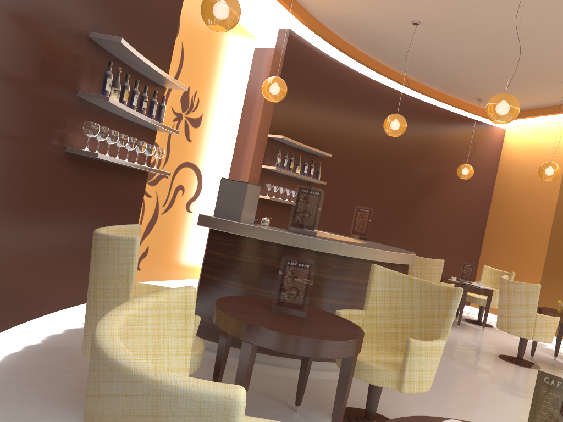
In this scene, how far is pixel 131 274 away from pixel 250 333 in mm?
657

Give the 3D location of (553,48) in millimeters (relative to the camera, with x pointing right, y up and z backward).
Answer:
(3505, 2090, -6273)

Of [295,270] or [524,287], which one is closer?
[295,270]

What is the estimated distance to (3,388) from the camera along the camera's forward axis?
8.79 ft

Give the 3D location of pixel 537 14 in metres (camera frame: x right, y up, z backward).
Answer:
(2.88, 2.22, -5.48)

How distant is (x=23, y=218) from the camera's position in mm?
3232

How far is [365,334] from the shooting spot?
349cm

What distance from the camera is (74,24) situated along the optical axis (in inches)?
133

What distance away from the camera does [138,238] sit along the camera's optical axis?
2.22 m

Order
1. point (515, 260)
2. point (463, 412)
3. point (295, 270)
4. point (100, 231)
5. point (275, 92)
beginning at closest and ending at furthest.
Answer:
point (100, 231), point (295, 270), point (463, 412), point (275, 92), point (515, 260)

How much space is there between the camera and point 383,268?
11.7 feet

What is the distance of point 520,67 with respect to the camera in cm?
713

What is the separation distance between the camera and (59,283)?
3892 mm

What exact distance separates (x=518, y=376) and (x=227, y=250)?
3626mm

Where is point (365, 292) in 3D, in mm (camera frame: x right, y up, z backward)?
(728, -704, -4233)

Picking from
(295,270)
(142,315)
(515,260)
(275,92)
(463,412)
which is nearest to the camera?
(142,315)

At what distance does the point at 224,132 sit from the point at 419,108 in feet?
13.1

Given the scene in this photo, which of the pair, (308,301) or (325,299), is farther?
(325,299)

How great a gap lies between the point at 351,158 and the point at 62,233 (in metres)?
5.51

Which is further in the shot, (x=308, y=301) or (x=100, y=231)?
(x=308, y=301)

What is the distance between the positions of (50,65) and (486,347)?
6127mm

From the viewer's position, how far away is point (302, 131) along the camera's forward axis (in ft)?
24.6

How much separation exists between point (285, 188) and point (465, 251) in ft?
15.1
